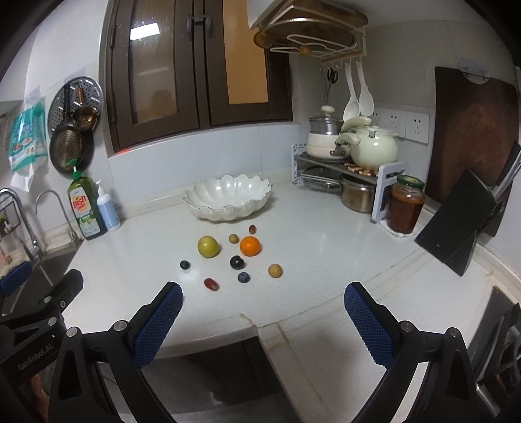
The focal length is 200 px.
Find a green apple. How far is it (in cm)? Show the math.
Location: (207, 246)
Edges: (201, 237), (215, 256)
Size in pixels = √((215 - 201)² + (256 - 237)²) = 24 px
Actual size ≈ 5.2 cm
Distance = focal length × actual size / size in pixels = 200 × 5.2 / 24 = 43.3 cm
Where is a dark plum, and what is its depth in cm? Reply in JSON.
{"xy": [237, 262], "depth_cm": 39.8}
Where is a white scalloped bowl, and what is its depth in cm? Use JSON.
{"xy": [228, 198], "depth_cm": 71.1}
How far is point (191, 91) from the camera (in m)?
0.616
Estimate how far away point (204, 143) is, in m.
0.672
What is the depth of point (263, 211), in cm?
62.6
